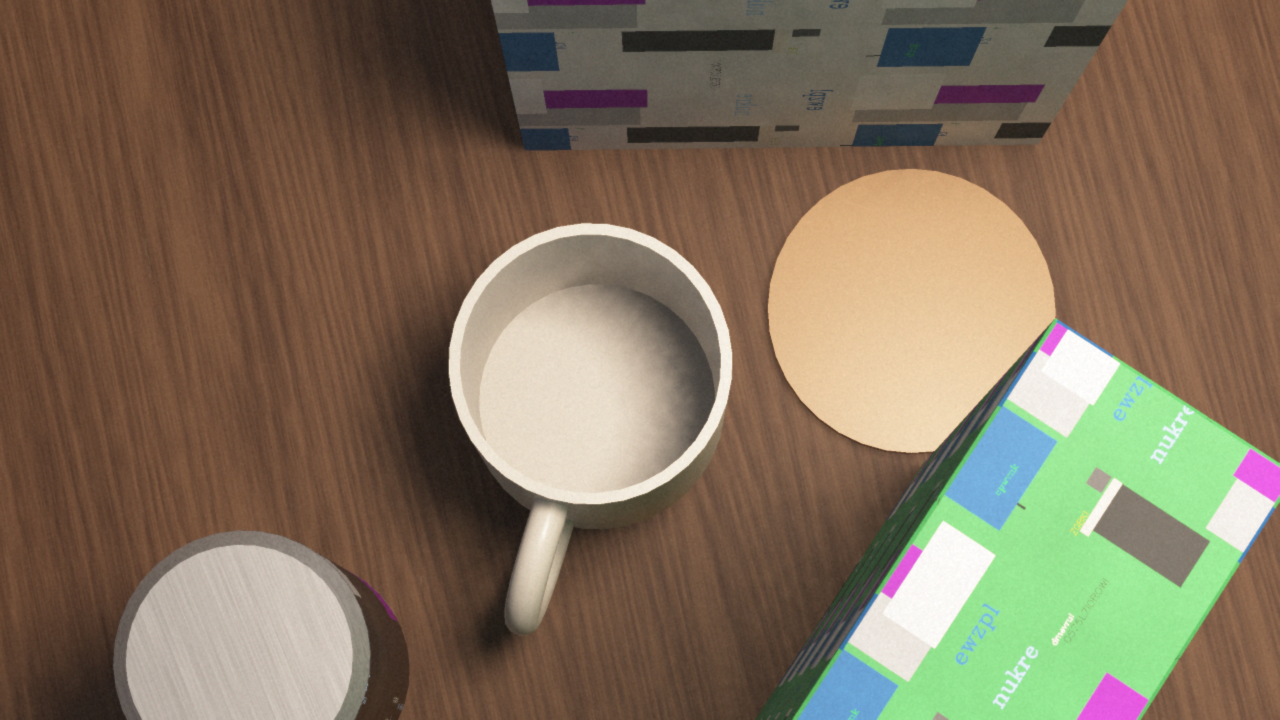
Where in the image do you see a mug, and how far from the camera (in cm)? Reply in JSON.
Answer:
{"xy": [588, 388], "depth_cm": 84.0}

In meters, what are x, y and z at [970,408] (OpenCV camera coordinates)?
(0.099, 0.015, 0.838)

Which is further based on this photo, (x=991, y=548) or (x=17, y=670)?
(x=17, y=670)

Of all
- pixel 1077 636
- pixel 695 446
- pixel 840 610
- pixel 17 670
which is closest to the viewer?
pixel 1077 636

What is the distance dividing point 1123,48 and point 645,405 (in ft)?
0.604

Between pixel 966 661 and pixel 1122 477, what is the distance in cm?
4.8

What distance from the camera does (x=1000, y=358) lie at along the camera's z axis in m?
0.840

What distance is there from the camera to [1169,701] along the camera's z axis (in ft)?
2.721

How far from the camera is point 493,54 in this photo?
0.858 meters

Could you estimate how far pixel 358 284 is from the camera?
2.784ft

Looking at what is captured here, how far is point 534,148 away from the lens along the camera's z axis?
0.850m

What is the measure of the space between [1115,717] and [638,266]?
287 millimetres

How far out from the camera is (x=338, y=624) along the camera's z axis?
713 millimetres

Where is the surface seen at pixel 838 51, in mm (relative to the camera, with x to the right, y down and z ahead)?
(52, -81, 736)

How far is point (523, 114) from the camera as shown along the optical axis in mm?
805

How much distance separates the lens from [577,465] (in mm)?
836

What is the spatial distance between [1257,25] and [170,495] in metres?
0.362

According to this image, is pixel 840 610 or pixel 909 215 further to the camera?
pixel 909 215
